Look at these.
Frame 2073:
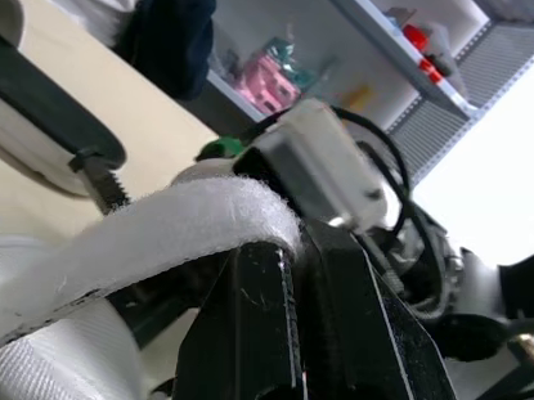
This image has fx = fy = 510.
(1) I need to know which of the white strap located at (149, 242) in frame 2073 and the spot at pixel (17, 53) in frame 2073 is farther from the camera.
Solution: It's the spot at pixel (17, 53) in frame 2073.
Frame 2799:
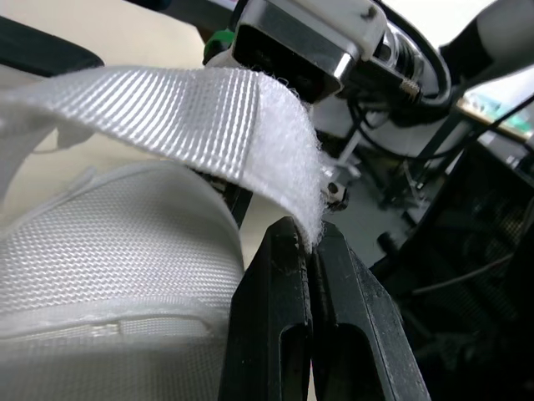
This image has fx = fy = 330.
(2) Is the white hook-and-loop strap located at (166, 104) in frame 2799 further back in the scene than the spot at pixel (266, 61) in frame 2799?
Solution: nope
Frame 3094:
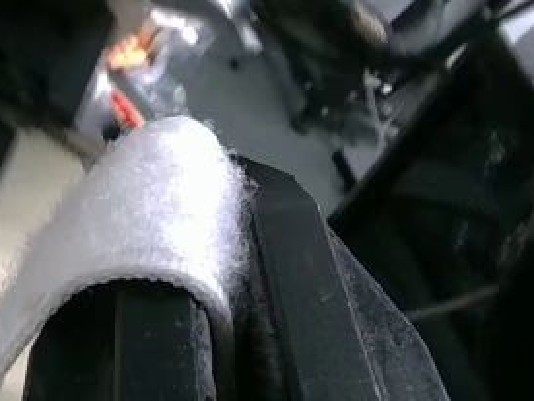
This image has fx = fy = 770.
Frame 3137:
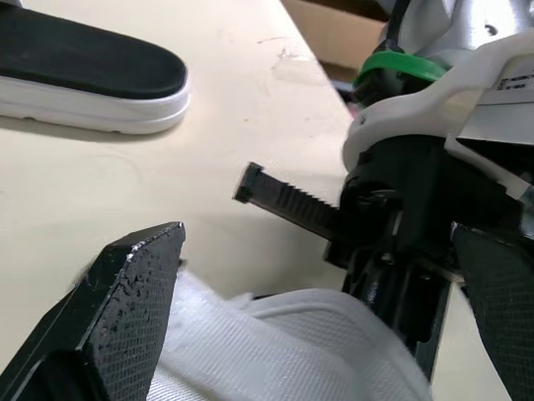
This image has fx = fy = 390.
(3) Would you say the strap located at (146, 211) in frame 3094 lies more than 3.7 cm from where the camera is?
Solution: yep
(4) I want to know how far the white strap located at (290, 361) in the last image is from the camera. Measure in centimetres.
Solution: Somewhere near 11.7 cm.
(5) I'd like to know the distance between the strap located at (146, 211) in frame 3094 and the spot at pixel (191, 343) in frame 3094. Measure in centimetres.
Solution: Around 1.5 cm, point to point.
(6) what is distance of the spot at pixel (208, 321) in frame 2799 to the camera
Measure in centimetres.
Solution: That's 8.4 cm.
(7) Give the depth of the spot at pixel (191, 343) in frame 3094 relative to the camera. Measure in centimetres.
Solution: Around 6.1 cm.
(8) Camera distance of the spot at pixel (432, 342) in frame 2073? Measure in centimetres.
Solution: I'd estimate 6.8 cm.
